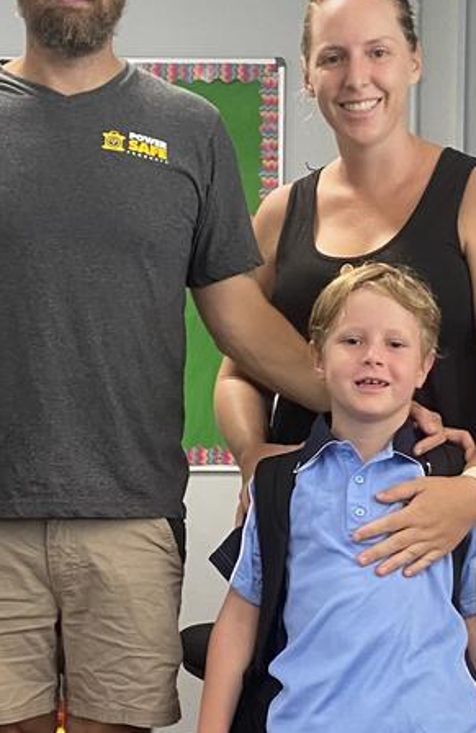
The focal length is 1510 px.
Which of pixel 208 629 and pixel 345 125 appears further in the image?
pixel 208 629

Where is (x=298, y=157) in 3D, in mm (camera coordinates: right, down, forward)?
(162, -564, 4219)

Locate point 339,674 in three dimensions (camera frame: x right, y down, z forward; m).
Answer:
(0.11, 0.33, 1.61)

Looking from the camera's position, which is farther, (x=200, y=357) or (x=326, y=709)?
(x=200, y=357)

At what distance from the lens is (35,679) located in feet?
6.01

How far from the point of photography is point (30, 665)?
1.83m

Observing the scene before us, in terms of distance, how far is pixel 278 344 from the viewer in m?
1.92

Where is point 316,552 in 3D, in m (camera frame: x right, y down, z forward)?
(0.09, 0.21, 1.67)

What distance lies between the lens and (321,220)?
1986mm

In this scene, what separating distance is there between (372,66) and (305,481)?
537 millimetres

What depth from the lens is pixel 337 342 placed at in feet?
5.55

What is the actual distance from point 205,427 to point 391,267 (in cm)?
242

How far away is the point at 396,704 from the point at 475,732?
0.10m

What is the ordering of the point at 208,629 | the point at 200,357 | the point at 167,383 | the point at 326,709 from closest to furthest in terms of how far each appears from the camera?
the point at 326,709
the point at 167,383
the point at 208,629
the point at 200,357

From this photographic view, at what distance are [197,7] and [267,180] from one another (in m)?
0.51

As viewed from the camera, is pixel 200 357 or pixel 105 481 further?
pixel 200 357

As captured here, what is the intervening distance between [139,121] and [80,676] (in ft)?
2.28

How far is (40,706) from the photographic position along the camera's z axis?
6.01ft

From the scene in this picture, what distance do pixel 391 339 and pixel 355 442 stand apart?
4.8 inches

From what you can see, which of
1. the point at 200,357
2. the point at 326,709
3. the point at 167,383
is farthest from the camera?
the point at 200,357

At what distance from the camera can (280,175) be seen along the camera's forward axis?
13.8ft

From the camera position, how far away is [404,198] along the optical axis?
192 centimetres

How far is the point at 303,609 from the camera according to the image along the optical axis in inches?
65.2
